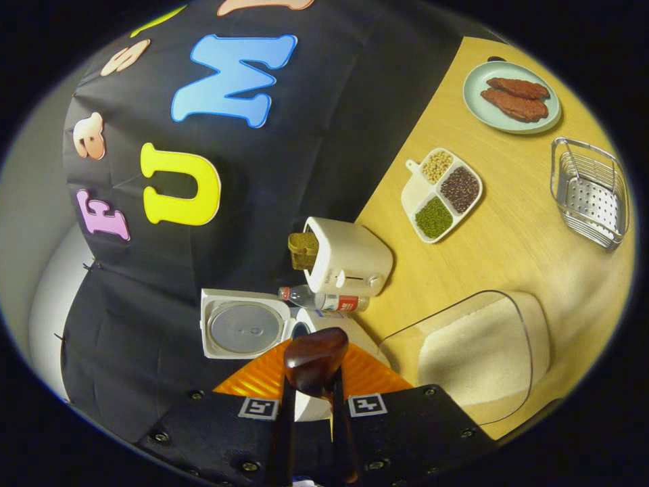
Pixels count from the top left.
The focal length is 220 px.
Order pixel (x=200, y=279) and pixel (x=172, y=209) by distance to the camera: which is closest?
[1] pixel (x=200, y=279) [2] pixel (x=172, y=209)
-> 2
For this image, determine the depth of pixel (x=213, y=105).
[1] 4.3 centimetres [2] 9.1 centimetres [3] 19.2 centimetres [4] 40.7 centimetres
-> 4
How far is it from pixel (x=445, y=197) over to pixel (x=200, y=279)?
[1] 93.8 centimetres [2] 205.3 centimetres [3] 138.7 centimetres
-> 1
How much farther off is pixel (x=308, y=163) than pixel (x=445, y=197)?
[1] 7.6 centimetres [2] 13.7 centimetres [3] 24.6 centimetres
-> 3
Out of pixel (x=269, y=213) and pixel (x=222, y=178), which is closer in?
[1] pixel (x=269, y=213) [2] pixel (x=222, y=178)
-> 2
